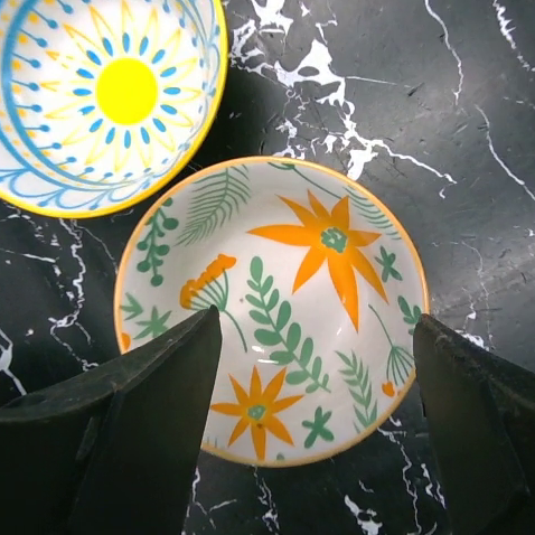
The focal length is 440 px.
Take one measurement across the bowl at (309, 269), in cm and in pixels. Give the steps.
Physical size ≈ 12.0 cm
Edges: (176, 185), (377, 426)
Size in pixels = √((377 - 176)² + (426 - 185)²) = 314 px
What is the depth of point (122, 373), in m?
0.09
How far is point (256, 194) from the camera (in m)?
0.18
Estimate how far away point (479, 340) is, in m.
0.22
